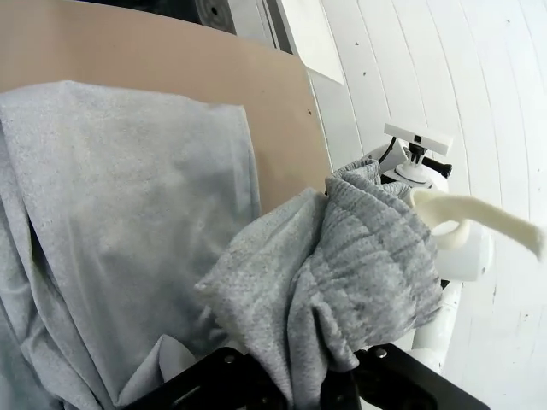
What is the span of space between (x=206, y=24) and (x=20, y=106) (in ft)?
2.877

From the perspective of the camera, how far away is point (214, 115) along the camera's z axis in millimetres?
339

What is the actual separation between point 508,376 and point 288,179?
2.714 metres

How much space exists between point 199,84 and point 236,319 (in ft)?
0.971

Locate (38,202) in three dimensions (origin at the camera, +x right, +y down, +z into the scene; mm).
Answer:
(-146, -4, 155)

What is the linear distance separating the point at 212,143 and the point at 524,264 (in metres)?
2.070

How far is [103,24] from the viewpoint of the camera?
0.207m

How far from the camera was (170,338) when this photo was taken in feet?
0.738

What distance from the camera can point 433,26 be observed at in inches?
49.17

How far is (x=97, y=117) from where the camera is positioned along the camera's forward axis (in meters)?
0.202

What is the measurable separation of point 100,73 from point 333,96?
149.0 centimetres

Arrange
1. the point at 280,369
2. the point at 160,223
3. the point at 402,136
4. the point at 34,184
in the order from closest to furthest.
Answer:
the point at 280,369 < the point at 34,184 < the point at 160,223 < the point at 402,136

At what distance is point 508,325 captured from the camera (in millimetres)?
1635

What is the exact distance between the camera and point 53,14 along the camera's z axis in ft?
0.525

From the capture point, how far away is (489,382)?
1.851 meters

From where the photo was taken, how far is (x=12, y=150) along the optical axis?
0.459 ft

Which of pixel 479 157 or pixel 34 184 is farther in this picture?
pixel 479 157

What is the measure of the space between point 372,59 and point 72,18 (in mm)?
1536

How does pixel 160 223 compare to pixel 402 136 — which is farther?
pixel 402 136

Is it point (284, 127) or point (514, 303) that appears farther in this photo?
point (514, 303)

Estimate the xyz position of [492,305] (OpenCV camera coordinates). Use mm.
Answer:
(1484, 650, 1641)

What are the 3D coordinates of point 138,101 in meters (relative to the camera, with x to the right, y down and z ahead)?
(-0.117, -0.094, 0.242)

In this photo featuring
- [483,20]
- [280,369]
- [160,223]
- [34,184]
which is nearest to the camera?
[280,369]
